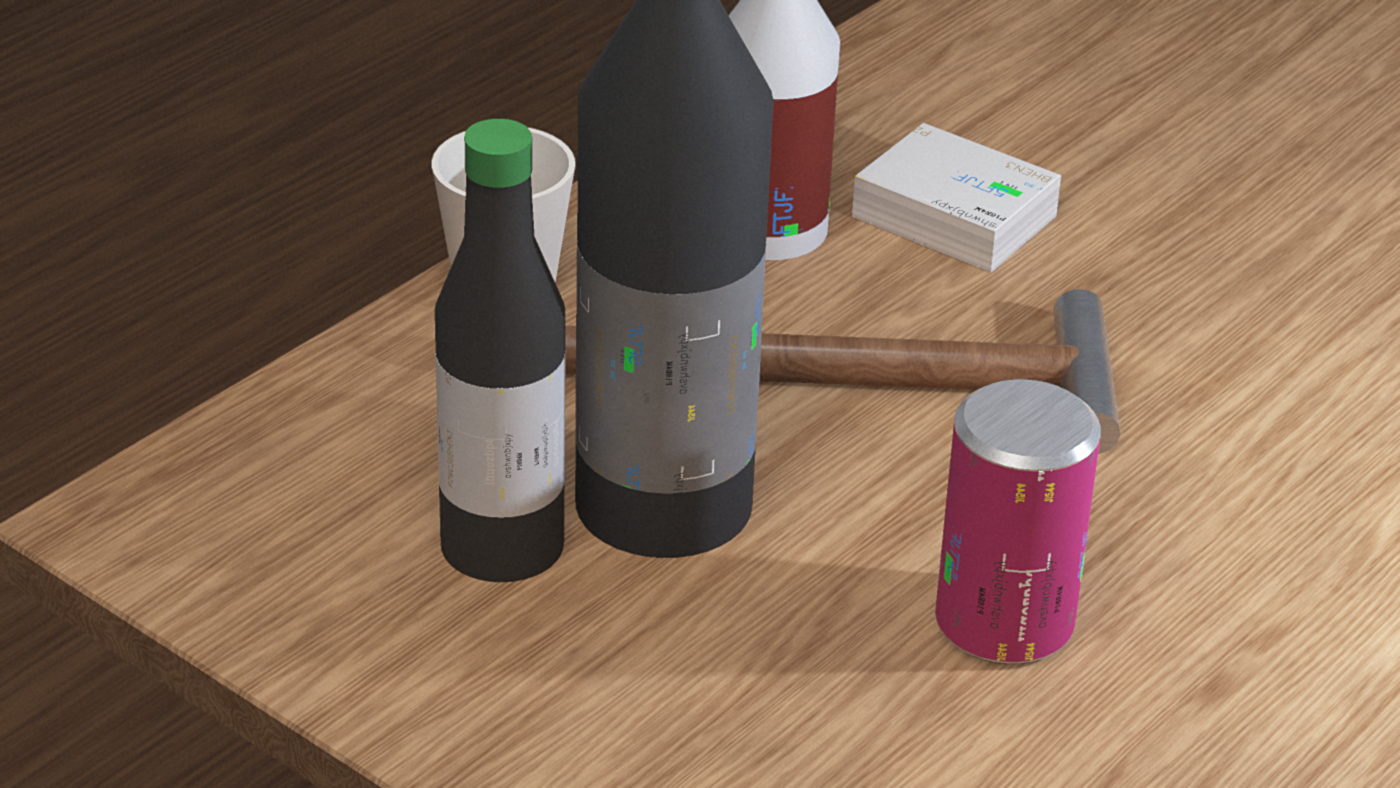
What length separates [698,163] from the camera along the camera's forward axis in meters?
1.359

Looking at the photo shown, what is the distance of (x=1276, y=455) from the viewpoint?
157.2 cm

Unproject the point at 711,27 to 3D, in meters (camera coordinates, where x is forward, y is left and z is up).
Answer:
(1.351, -0.005, 0.161)

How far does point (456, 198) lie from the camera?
159.9cm

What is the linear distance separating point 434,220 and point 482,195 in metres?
1.538

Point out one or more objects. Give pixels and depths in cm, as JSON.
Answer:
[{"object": "bottle", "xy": [500, 374], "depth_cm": 140.0}]

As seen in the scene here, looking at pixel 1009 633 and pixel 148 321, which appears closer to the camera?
pixel 1009 633

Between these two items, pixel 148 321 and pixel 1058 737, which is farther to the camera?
pixel 148 321

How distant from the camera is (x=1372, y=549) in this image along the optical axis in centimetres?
151.3

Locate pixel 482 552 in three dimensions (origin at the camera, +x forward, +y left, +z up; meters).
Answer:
(1.463, 0.103, -0.075)

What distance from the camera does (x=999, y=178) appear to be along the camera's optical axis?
1723mm

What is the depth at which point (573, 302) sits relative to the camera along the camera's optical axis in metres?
1.663

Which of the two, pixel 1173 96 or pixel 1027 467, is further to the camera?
pixel 1173 96

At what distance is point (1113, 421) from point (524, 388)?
12.78 inches

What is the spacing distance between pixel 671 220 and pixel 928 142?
1.337 ft

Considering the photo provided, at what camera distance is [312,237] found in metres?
2.862

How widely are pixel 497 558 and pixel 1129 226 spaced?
47.0 cm

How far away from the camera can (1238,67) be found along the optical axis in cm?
188.7
